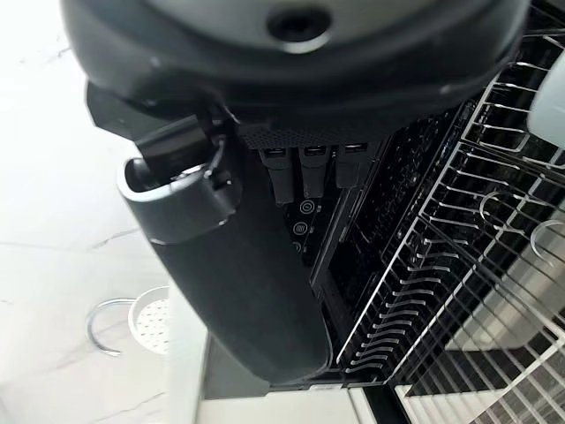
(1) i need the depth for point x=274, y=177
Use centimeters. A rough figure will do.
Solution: 13
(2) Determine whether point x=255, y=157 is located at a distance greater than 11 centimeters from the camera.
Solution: No.
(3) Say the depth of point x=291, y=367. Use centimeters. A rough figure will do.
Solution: 9
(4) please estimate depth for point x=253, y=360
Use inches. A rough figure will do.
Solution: 3
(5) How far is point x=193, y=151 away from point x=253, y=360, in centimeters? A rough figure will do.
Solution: 6
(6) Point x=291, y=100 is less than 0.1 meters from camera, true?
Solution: Yes.
